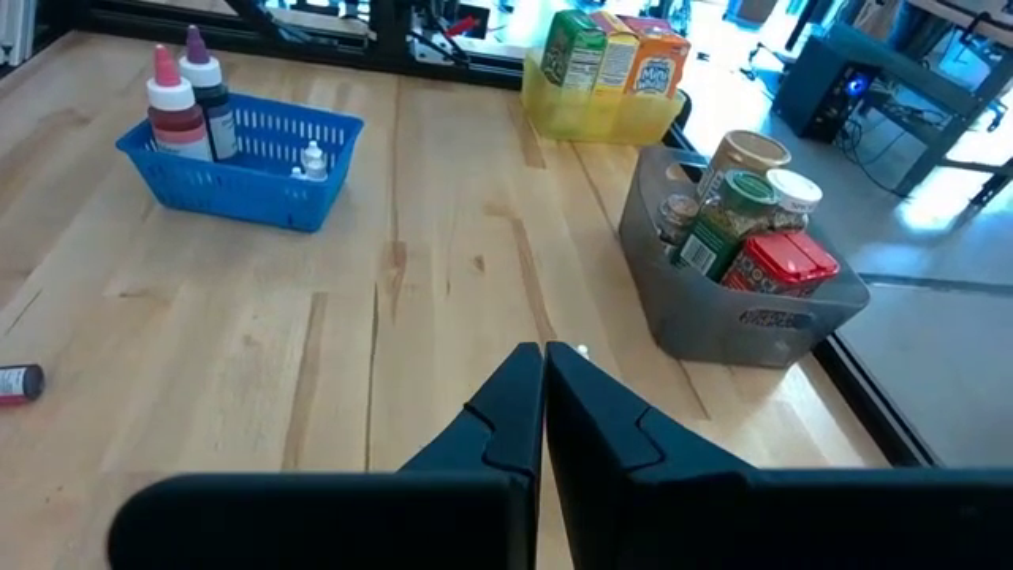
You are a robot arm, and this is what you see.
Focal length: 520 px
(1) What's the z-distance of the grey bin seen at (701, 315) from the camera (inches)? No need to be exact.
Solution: The camera is 14 in from the grey bin seen at (701, 315).
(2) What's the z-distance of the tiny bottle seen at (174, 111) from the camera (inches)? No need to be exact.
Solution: The camera is 14 in from the tiny bottle seen at (174, 111).
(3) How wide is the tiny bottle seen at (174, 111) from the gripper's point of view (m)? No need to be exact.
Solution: About 0.03 m.
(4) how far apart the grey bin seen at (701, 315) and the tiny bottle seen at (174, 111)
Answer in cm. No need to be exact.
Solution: Approximately 40 cm.
